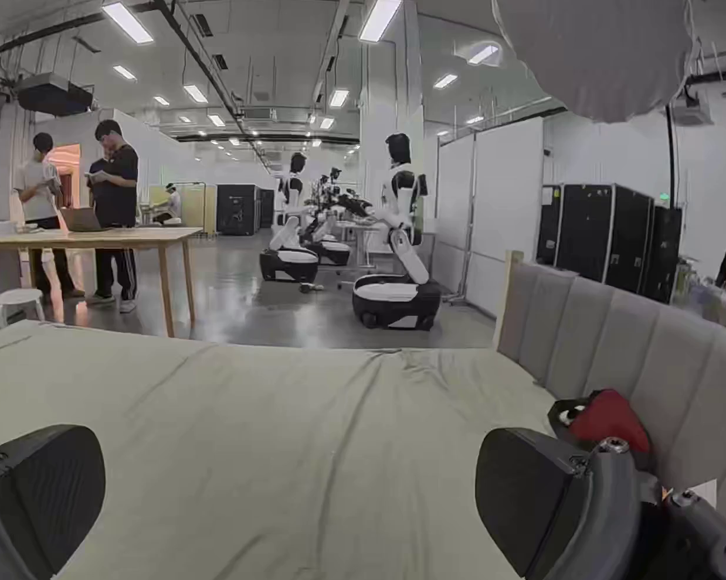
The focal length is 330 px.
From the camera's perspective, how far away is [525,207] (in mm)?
2547

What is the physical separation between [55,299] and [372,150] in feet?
17.686

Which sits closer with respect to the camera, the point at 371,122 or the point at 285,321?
the point at 285,321

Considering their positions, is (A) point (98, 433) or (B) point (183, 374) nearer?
(A) point (98, 433)

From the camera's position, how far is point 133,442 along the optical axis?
52.7 cm

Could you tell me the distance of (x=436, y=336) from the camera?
2.620 meters

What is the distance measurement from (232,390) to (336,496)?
432mm

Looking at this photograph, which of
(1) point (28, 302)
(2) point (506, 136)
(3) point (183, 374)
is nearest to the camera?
(3) point (183, 374)

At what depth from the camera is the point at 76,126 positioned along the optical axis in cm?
454.8

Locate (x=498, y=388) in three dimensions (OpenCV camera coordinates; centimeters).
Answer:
(41.7, 29.4, 94.7)

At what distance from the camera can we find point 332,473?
0.580 metres

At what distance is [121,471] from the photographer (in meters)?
0.444

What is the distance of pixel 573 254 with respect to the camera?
3.763 metres

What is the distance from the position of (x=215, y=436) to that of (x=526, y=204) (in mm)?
2737

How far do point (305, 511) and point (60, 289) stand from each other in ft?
12.406

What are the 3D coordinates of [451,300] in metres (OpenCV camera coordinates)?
(0.947, 0.113, 3.515)

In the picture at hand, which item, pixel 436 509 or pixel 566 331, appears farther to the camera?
pixel 566 331

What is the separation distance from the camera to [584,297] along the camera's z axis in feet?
2.638

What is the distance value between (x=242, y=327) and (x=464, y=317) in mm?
1996

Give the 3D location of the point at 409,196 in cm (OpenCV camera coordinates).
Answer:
(36.5, -69.1, 243.9)

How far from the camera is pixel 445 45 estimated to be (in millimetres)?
5983

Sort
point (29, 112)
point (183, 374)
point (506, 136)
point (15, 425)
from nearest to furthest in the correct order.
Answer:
1. point (15, 425)
2. point (183, 374)
3. point (506, 136)
4. point (29, 112)

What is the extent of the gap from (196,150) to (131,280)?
18.511 feet
